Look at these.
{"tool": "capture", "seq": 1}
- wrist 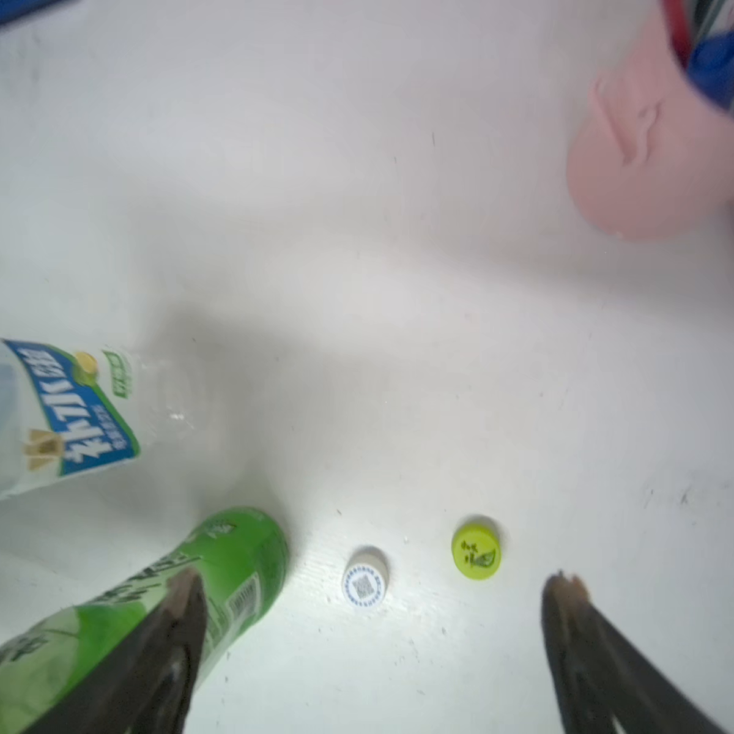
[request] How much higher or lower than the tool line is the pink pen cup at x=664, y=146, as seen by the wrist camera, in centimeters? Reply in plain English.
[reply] Nudge it 8.7 cm up.
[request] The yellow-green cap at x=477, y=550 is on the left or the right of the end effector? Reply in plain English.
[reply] Easy: right.
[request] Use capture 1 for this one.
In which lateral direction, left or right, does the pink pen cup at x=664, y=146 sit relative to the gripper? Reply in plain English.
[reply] That's right.
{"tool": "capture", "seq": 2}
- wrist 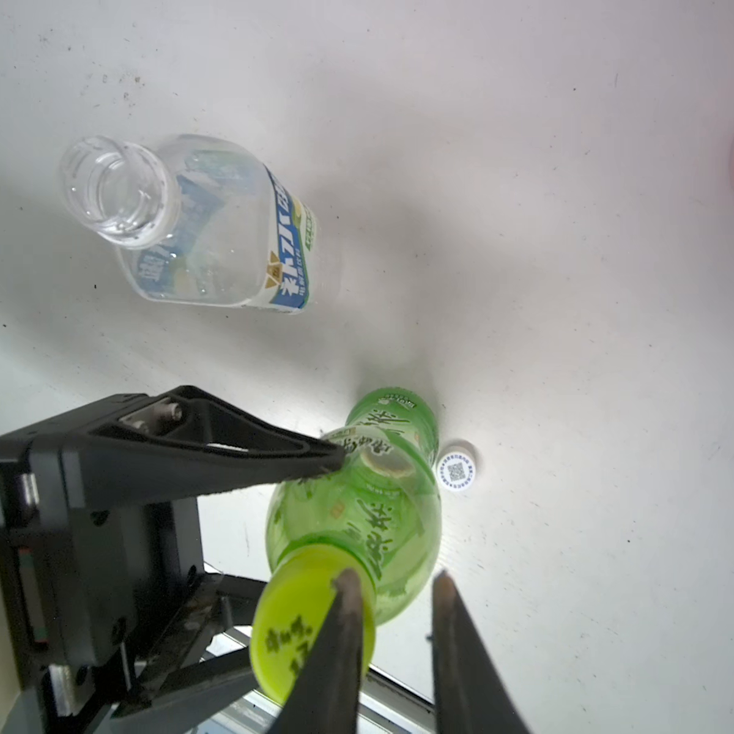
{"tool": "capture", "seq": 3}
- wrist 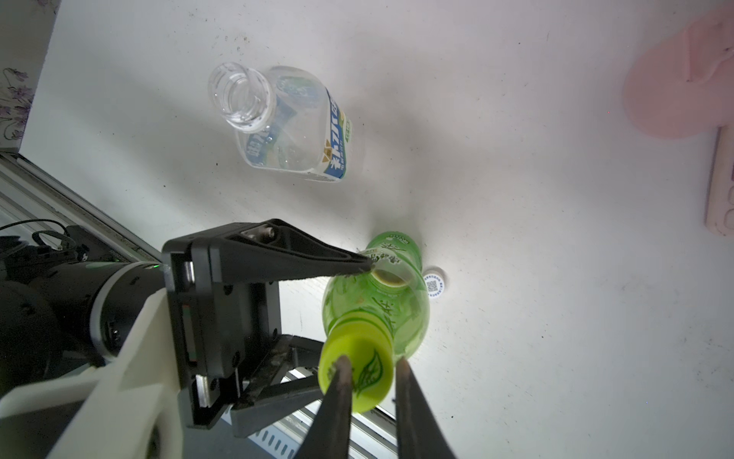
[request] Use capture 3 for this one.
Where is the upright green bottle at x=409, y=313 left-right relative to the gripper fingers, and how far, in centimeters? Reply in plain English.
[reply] About 2.2 cm right, I think.
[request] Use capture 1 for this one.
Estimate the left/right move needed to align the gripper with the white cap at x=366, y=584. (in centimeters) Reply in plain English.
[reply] Should be 0.2 cm left.
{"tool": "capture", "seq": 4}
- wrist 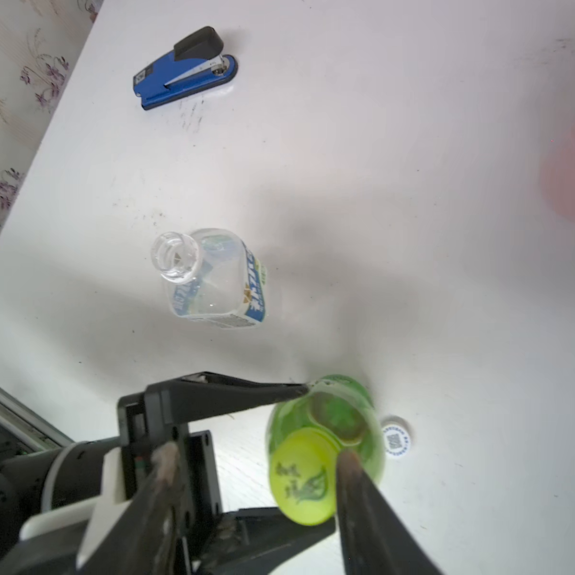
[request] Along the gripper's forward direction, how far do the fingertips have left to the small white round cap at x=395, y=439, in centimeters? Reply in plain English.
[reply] That'd be 15.6 cm.
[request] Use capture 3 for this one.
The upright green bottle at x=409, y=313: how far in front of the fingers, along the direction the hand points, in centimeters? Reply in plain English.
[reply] Something like 4.8 cm.
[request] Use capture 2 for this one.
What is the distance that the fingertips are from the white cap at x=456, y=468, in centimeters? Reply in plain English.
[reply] It measures 22.4 cm.
